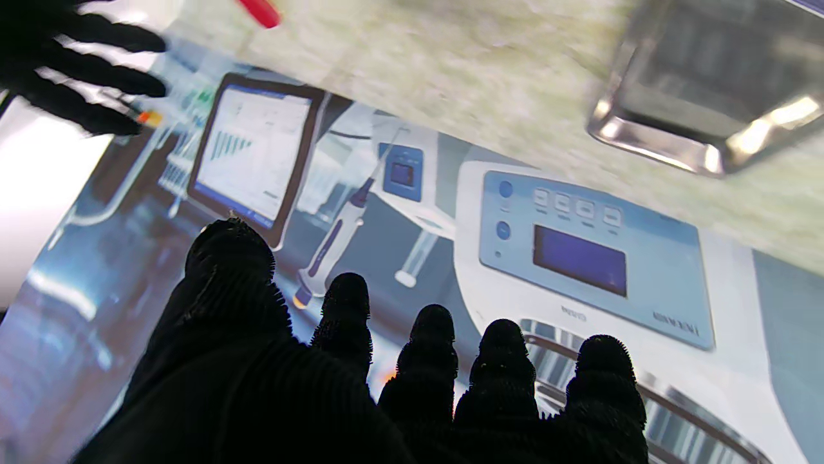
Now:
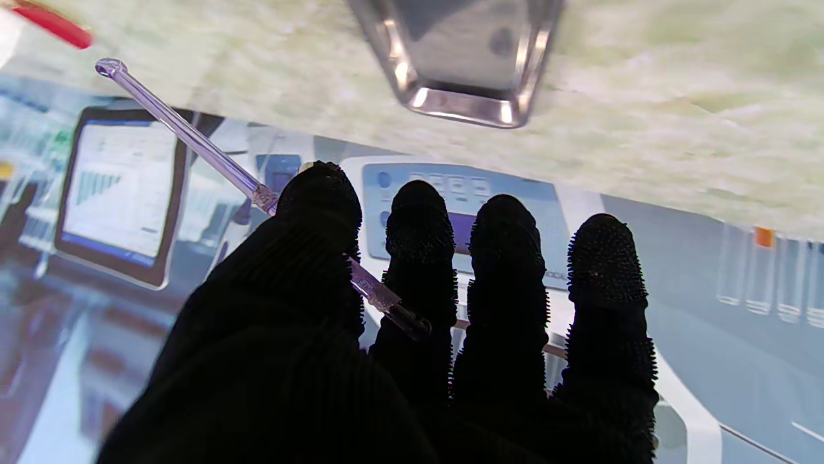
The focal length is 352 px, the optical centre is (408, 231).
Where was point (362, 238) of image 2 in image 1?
[474, 243]
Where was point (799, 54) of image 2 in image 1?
out of view
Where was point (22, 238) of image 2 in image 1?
[160, 181]
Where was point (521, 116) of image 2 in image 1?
[733, 167]
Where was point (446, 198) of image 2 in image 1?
[570, 220]
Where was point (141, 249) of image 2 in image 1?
[262, 210]
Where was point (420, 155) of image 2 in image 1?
[552, 172]
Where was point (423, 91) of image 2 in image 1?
[617, 122]
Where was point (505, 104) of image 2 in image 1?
[712, 150]
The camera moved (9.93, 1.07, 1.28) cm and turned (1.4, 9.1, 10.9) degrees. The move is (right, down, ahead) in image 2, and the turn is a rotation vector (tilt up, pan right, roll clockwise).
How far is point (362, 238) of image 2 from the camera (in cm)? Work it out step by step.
Match in image 1: (474, 243)
Lens distortion: small
Without the rotation = (474, 243) rotated by (-1.4, -9.1, -10.9) degrees = (420, 244)
Shift in x = 420 - 362 = 58 px
Pixels from centre = 420 - 408 = 12 px
Depth = (focal length * move right - pixels from centre * move ahead) / shift = (352 * 9.93 - 12 * 1.28) / 58 = (3495.36 - 15.36) / 58 = 3480 / 58 = 60.0 cm
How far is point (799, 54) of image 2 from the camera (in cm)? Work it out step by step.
Match in image 1: out of view, so can't triangulate
Estimated depth ≈ 16.6 cm
